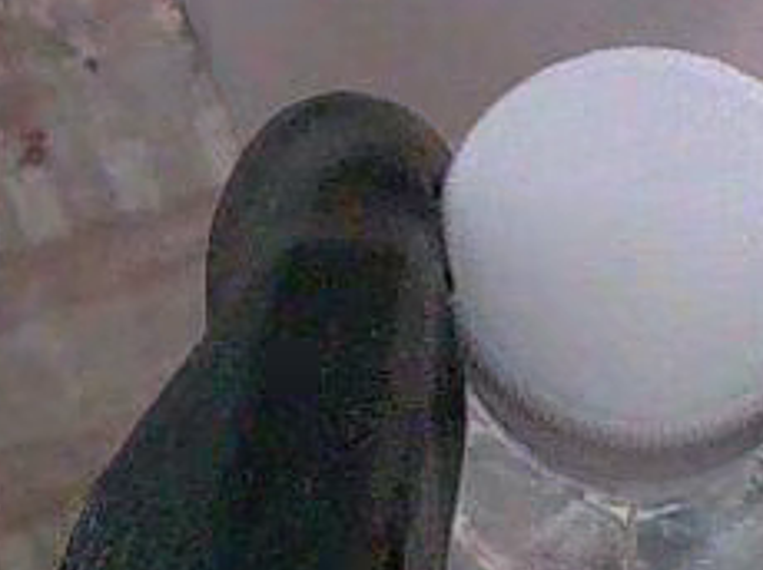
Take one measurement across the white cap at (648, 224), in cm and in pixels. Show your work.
Actual size ≈ 2.8 cm
Edges: (648, 51), (648, 478)
Apparent size = 478 - 51 = 427 px
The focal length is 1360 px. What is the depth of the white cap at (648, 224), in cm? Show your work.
Distance = focal length × actual size / apparent size = 1360 × 2.8 / 427 = 8.9 cm
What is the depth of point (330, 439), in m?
0.063
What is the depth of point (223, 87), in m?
0.653
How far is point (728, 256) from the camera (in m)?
0.083
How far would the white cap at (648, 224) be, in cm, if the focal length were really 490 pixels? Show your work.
Distance = focal length × actual size / apparent size = 490 × 2.8 / 427 = 3.2 cm
